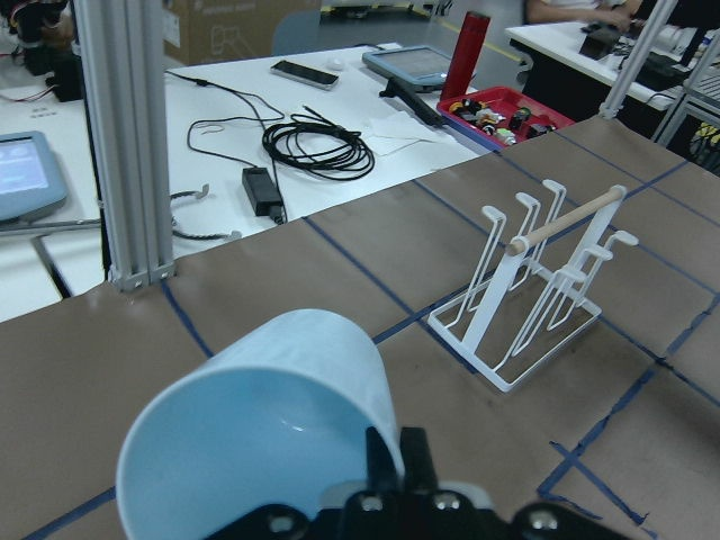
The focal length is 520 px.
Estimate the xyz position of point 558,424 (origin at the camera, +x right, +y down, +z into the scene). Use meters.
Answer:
(0.218, 0.170, 0.583)

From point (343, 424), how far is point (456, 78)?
126.6 centimetres

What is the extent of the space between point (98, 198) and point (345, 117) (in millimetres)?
763

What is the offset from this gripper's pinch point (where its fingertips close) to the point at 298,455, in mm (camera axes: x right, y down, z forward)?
(-36, 10, 33)

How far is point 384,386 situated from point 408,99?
121.3 cm

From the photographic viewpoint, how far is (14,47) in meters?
1.040

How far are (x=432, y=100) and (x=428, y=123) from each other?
0.133 meters

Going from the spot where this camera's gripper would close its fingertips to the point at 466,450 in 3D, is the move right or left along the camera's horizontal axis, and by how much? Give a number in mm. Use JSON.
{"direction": "right", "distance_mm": 94}

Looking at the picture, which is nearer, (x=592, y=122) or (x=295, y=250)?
(x=295, y=250)

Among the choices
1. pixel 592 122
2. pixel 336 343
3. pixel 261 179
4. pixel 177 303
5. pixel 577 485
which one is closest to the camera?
pixel 336 343

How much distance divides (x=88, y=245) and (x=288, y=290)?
1.059ft

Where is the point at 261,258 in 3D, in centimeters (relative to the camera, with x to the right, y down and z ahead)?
(-13.4, -1.9, 69.2)

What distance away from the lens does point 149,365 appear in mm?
539

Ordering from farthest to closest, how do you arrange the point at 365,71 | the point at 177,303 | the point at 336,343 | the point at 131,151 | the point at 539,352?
the point at 365,71 → the point at 539,352 → the point at 177,303 → the point at 131,151 → the point at 336,343

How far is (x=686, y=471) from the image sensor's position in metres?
0.568

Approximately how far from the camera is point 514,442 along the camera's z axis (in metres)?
0.554

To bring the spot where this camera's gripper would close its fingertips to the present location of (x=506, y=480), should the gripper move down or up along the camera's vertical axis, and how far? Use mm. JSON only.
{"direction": "down", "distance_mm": 150}

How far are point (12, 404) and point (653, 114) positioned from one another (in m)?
1.967

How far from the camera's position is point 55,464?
448 millimetres

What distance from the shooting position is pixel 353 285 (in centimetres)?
69.0

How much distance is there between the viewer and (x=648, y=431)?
1.971 ft

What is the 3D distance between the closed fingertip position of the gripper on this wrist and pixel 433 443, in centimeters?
39.7

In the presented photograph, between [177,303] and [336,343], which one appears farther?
[177,303]

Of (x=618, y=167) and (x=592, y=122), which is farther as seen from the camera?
(x=592, y=122)

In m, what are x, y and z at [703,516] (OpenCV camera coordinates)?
(0.349, 0.251, 0.531)

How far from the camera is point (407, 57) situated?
1484 mm

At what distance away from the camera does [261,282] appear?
2.159 ft
